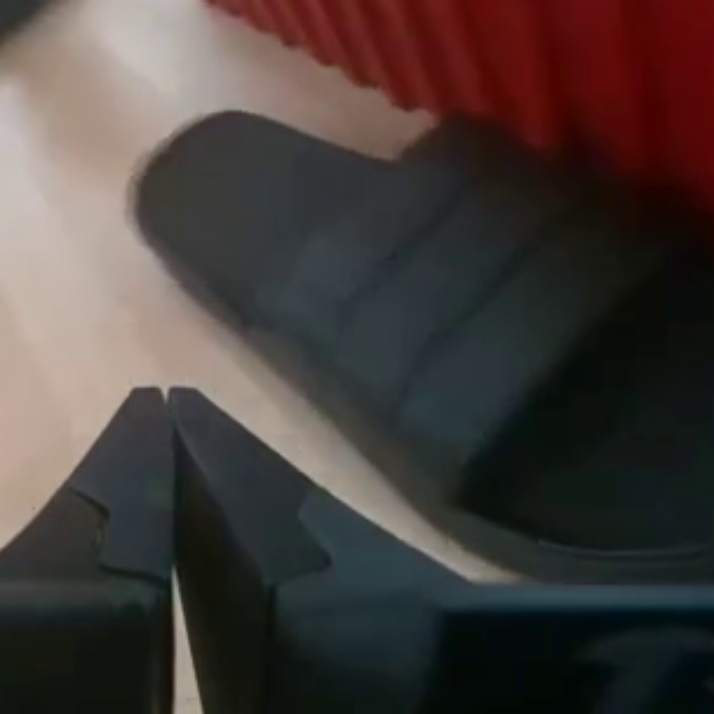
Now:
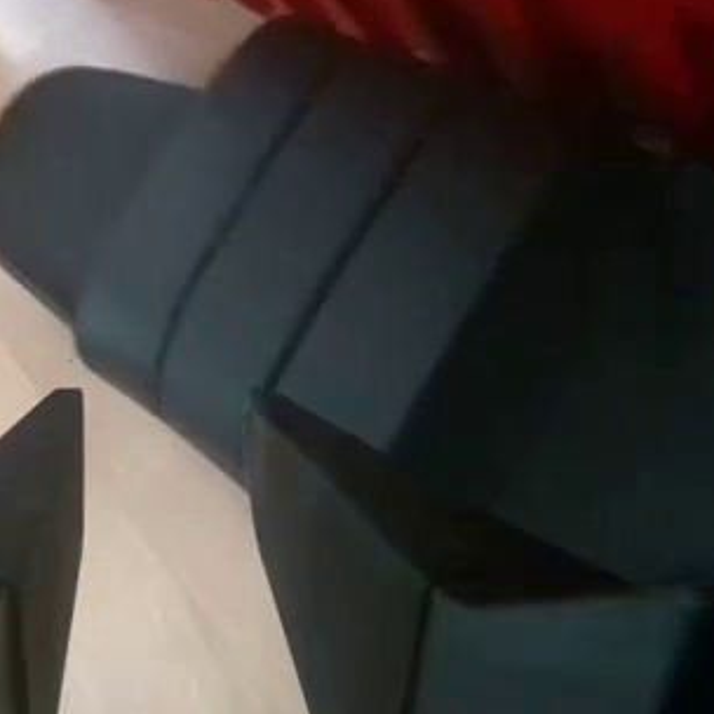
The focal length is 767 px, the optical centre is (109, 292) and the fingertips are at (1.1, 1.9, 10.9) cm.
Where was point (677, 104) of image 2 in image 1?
out of view
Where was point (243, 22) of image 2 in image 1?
[385, 111]
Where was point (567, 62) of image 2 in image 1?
[652, 190]
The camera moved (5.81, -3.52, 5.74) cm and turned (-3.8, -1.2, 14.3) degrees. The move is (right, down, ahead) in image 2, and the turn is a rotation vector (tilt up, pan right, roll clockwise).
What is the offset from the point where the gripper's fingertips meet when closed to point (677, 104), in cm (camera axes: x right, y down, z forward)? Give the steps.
Match in image 1: out of view, so can't triangulate
Depth: about 14.8 cm
Right of the camera: about 11.1 cm
Down from the camera: about -3.7 cm
From the fingertips = (right, down, depth) - fingertips = (11.1, -3.7, 14.8) - (1.1, 1.9, 10.9) = (10.0, -5.6, 3.9) cm
Between the fingers? no
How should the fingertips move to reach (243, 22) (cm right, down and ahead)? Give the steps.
Match in image 1: (385, 111)
Lens distortion: small
With the camera's turn undone = (385, 111) rotated by (3.8, 1.2, -14.3) degrees = (348, -12)
Parallax in x = 348 - 243 = 105 px
Pixels from centre = 348 - 109 = 239 px
Depth = (focal length * move right - pixels from centre * move ahead) / parallax = (767 * 5.81 - 239 * 5.74) / 105 = (4456.27 - 1371.86) / 105 = 3084.41 / 105 = 29.4 cm
Right of the camera = (x - centre x) * depth / focal length = (243 - 109) * 29.4 / 767 = 5.1 cm
Down from the camera = (y - centre y) * depth / focal length = (22 - 292) * 29.4 / 767 = -10.3 cm
From the fingertips = (right, down, depth) - fingertips = (5.1, -10.3, 29.4) - (1.1, 1.9, 10.9) = (4.0, -12.2, 18.5) cm
Between the fingers? no
